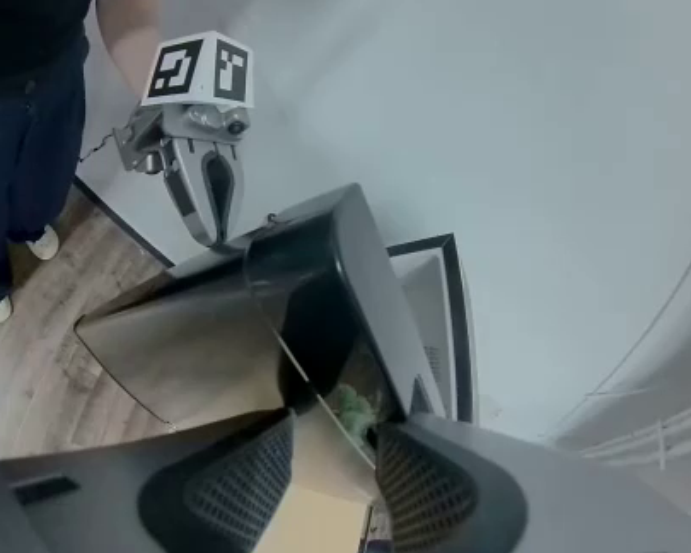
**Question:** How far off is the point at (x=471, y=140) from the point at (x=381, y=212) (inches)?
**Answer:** 11.7 inches.

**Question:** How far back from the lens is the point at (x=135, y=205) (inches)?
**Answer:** 31.1 inches.

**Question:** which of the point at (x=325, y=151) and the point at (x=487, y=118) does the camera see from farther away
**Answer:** The point at (x=325, y=151).

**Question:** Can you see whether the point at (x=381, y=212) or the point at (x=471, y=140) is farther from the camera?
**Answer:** The point at (x=381, y=212).

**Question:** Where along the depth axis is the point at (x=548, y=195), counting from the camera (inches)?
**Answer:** 22.1 inches.

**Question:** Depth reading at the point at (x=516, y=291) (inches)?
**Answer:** 33.8 inches.

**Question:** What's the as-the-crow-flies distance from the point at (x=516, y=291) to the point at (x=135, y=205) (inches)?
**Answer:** 57.6 inches.

